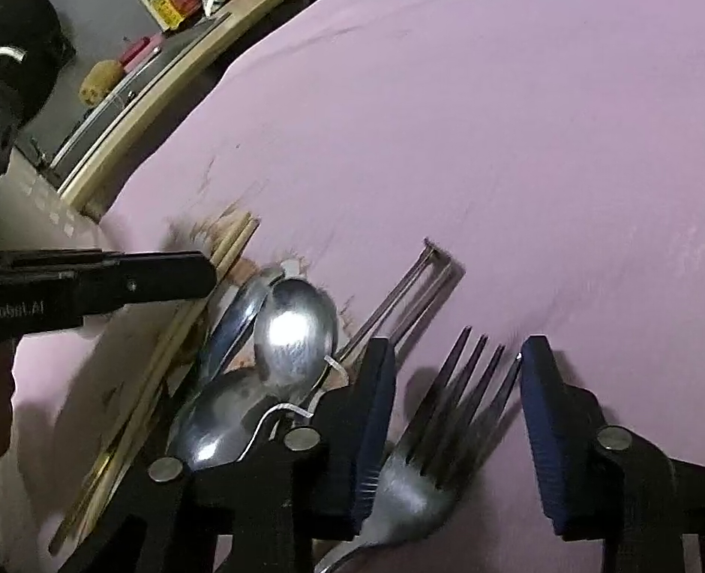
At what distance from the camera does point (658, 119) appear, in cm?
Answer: 13.2 centimeters.
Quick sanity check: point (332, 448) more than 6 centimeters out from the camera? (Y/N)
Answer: Y.
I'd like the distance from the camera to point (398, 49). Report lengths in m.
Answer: 0.245 meters.
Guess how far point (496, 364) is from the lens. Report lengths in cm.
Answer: 12.4 centimeters.
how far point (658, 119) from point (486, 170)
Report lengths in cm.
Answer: 6.9 centimeters.
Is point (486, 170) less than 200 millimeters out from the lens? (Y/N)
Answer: Y.
